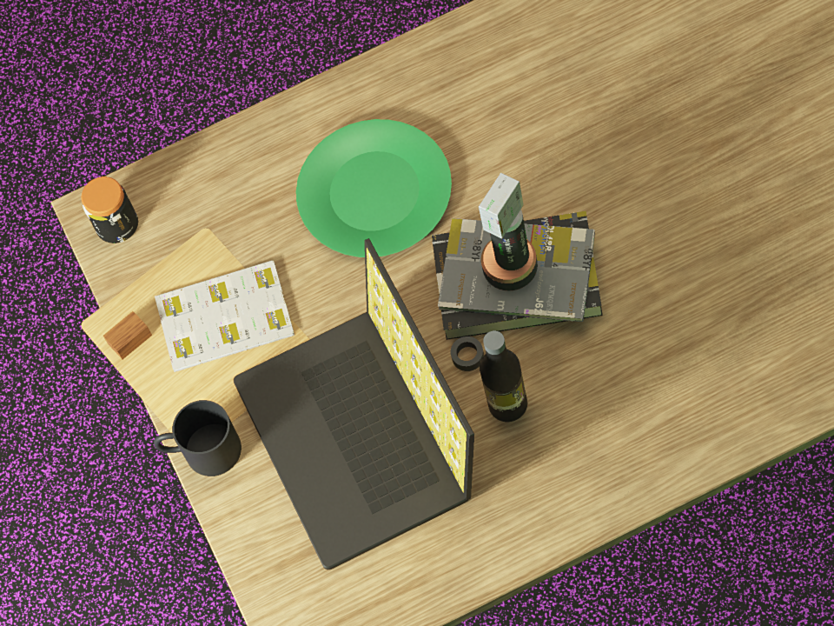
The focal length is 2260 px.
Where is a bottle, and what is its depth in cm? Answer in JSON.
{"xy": [502, 379], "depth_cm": 329.5}
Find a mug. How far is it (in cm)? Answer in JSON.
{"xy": [203, 438], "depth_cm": 347.3}
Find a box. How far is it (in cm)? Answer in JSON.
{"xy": [501, 205], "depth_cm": 325.8}
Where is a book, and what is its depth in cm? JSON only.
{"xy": [535, 299], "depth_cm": 345.7}
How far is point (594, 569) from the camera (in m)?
4.254
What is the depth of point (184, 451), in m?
3.377
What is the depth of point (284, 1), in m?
4.893
